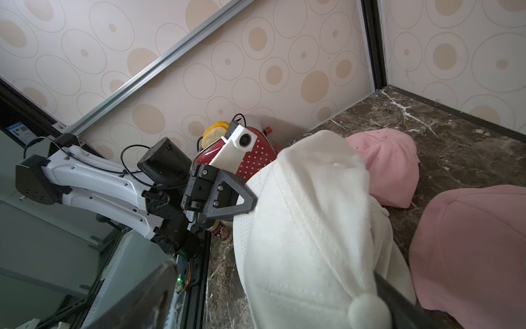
Input: How far are you from the pink cap at (386,147)? Measure from the fingertips. Roughly is fine.
Output: 37 cm
